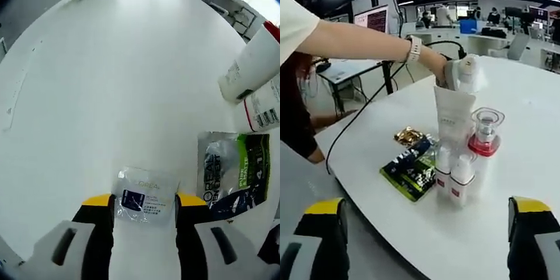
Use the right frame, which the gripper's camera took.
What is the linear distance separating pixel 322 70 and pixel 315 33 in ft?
1.91

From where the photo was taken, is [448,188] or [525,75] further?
[525,75]

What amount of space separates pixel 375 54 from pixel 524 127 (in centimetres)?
42.3

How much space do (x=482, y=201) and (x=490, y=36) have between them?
2584 millimetres

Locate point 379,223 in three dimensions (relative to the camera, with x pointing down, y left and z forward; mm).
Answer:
(148, 71, 268)

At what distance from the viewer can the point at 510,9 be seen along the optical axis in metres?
3.24

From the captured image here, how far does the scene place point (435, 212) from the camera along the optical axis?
0.28 metres

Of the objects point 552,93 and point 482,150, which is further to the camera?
point 552,93

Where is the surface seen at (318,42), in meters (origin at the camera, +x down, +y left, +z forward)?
(-0.168, 0.186, 0.225)

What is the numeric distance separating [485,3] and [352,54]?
5630 millimetres

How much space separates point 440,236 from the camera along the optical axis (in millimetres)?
240

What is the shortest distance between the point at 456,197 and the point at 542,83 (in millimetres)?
752

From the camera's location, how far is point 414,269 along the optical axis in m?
0.21

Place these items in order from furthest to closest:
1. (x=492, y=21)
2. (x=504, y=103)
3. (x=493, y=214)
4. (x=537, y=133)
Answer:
(x=492, y=21) > (x=504, y=103) > (x=537, y=133) > (x=493, y=214)

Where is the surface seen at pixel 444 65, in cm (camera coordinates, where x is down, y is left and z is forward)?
(-15.3, -4.9, 32.3)

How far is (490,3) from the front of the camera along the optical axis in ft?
11.72

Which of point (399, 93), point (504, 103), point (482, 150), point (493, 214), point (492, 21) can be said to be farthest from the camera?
point (492, 21)

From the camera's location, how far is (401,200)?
304 mm

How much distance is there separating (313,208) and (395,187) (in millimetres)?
244

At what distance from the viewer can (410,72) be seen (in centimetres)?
284.9

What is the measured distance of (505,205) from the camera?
26.1 centimetres

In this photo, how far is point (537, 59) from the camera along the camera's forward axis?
1.65m

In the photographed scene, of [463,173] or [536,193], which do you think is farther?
[536,193]
